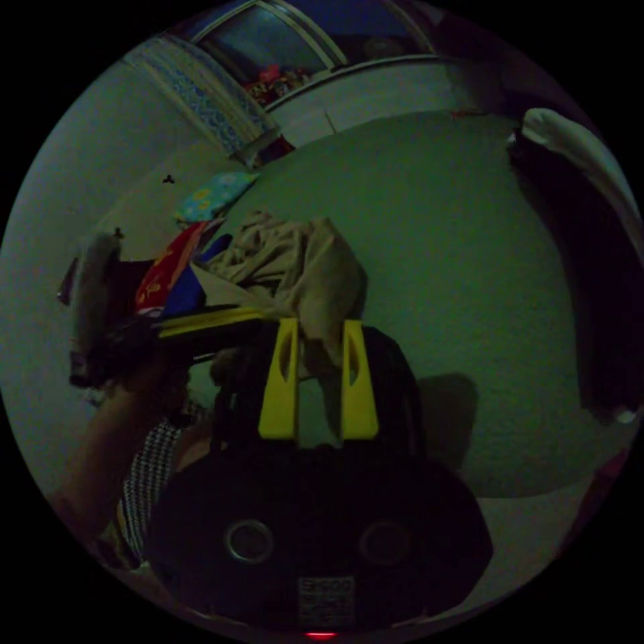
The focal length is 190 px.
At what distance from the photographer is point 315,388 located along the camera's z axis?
0.702 feet

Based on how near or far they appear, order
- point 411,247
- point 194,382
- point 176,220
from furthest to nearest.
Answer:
point 176,220, point 194,382, point 411,247

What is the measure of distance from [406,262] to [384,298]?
5.8cm

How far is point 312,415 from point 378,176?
49.5 centimetres

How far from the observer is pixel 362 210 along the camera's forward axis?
309mm

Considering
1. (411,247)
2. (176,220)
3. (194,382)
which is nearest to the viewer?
(411,247)

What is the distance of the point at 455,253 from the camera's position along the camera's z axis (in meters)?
0.184

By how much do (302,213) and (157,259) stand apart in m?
1.000

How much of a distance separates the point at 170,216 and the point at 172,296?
41.69 inches

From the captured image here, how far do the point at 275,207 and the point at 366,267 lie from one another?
508 mm

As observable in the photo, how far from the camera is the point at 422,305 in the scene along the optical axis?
0.611 feet

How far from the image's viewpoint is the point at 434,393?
148mm

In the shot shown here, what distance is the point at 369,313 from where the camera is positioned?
216 mm

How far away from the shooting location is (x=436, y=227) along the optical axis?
0.212m

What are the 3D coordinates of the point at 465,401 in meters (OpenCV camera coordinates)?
(0.126, 0.064, 0.130)

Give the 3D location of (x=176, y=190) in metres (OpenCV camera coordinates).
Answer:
(-1.226, -1.151, 1.049)

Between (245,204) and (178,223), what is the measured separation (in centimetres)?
65.2

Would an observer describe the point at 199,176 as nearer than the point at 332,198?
No

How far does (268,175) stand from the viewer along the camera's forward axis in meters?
1.039

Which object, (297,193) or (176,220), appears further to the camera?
(176,220)

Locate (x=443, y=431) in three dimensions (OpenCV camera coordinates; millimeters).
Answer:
(106, 90, 130)

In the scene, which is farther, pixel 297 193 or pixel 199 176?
pixel 199 176

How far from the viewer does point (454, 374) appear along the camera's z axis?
5.69 inches
